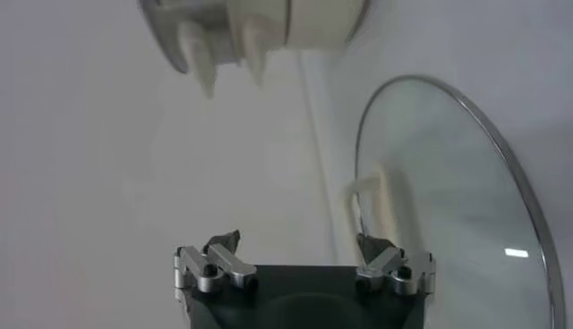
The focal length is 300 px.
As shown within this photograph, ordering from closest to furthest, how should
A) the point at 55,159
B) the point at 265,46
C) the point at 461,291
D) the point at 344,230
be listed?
1. the point at 461,291
2. the point at 265,46
3. the point at 344,230
4. the point at 55,159

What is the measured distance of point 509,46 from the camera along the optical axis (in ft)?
0.556

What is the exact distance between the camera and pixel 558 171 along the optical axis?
0.511ft

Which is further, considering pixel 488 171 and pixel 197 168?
pixel 197 168

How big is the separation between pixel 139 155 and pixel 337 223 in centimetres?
44.5

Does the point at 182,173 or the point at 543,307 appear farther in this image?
the point at 182,173

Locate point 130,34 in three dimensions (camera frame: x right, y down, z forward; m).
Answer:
(-0.354, -0.295, 0.656)

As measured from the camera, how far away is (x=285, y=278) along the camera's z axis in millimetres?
157

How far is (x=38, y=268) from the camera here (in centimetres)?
58.2

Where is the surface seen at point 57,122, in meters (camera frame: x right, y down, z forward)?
(-0.491, -0.091, 0.621)

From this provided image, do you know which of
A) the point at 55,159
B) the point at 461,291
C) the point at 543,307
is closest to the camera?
the point at 543,307

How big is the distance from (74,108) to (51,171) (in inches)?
5.52

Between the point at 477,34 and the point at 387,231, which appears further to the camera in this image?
the point at 387,231

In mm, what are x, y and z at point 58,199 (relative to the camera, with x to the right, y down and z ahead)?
(-474, 71, 602)

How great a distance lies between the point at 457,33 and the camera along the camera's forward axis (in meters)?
0.204

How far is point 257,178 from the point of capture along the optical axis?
2.131 feet

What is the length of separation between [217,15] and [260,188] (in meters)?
0.418

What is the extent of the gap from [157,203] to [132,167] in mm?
94

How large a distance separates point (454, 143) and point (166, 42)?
10.95 inches

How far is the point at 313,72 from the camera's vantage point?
0.559 metres

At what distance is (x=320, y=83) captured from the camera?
1.752ft

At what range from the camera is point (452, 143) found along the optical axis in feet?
0.746
